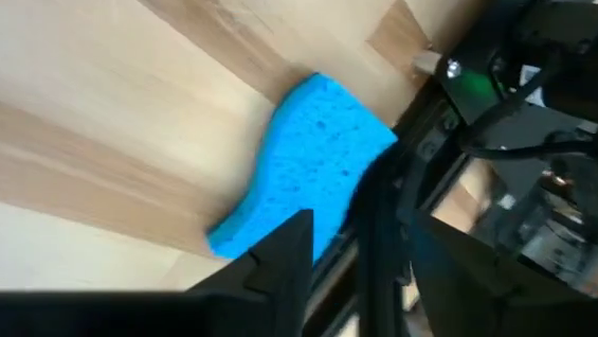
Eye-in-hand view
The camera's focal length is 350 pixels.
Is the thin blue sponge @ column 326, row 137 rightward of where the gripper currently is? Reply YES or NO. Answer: NO.
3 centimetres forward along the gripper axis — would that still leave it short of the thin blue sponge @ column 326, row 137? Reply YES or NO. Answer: YES.
